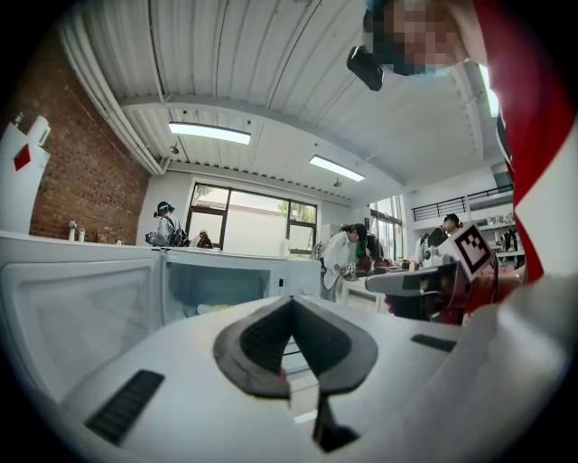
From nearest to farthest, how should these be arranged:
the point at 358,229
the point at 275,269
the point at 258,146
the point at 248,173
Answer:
the point at 275,269 < the point at 358,229 < the point at 258,146 < the point at 248,173

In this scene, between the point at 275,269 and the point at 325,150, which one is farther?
the point at 325,150

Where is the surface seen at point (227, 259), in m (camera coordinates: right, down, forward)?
(-0.149, 0.072, 0.301)

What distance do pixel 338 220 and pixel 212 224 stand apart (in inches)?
131.60

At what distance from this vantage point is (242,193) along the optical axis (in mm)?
3165

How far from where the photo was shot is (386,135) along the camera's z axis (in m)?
1.552

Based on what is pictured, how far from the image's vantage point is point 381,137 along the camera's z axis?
1628mm

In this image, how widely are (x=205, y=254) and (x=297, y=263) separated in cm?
22.9

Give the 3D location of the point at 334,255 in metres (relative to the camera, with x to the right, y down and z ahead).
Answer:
(0.506, 0.293, 1.486)

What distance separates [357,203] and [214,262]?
4.387m

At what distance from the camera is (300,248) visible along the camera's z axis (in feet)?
11.682

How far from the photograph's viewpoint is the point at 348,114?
4.493ft

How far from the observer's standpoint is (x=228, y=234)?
2935 millimetres

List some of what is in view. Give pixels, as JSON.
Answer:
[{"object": "open microwave", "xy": [218, 285]}]

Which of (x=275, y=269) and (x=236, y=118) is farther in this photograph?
(x=236, y=118)

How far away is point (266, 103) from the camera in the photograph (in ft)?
4.294

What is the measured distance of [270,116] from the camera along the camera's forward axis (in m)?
1.378

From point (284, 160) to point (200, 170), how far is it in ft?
6.060
